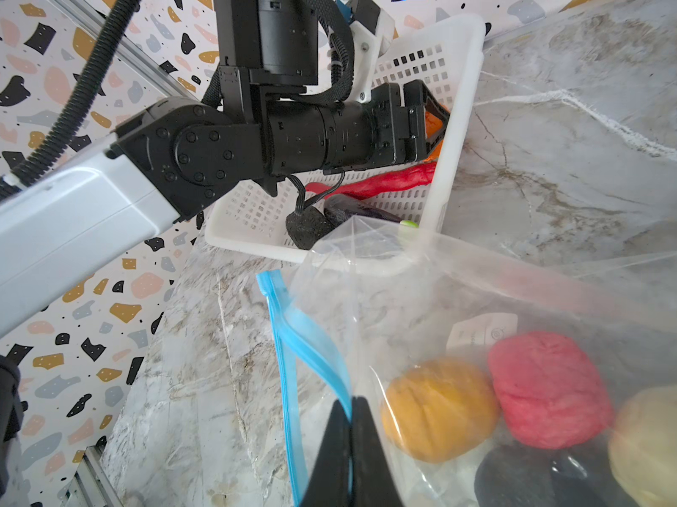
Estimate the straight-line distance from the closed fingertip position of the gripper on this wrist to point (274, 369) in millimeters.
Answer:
314

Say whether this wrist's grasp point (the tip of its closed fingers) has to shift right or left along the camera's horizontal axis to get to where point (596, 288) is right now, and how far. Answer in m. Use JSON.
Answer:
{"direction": "right", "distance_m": 0.200}

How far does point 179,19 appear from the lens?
1.756 feet

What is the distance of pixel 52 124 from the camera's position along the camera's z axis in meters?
0.557

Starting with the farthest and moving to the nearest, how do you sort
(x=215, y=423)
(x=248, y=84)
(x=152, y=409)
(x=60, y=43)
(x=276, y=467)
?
(x=60, y=43) → (x=152, y=409) → (x=215, y=423) → (x=276, y=467) → (x=248, y=84)

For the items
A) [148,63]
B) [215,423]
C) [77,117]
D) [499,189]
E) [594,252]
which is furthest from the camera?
[148,63]

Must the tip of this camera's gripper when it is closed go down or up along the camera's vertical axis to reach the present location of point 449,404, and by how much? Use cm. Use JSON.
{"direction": "down", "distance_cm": 4.8}

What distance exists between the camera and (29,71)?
534 millimetres

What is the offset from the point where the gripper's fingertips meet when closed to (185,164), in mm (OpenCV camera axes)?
(-95, -100, 81)

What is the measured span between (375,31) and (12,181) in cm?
26.6

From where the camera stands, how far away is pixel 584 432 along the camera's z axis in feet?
0.553

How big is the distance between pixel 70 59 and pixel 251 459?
74.8 centimetres

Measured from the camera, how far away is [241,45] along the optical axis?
0.594 feet

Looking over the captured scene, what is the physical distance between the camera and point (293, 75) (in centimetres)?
19.6

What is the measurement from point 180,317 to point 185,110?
0.510 m

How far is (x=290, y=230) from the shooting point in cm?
38.6

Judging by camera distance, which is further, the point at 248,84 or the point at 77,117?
the point at 248,84

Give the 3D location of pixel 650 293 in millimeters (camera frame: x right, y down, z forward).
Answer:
(226, 27, 196)

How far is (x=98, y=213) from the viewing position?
167 millimetres

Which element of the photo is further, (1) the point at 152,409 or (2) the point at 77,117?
(1) the point at 152,409

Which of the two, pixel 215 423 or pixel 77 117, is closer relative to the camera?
pixel 77 117

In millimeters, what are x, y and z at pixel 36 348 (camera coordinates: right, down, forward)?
(-550, 162, 546)

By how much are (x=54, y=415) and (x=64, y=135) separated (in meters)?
0.665

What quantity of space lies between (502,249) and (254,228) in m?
0.351

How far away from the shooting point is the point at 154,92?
671 mm

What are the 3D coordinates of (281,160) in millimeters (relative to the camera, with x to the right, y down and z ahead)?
(-42, -66, 216)

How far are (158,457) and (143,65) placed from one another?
0.721m
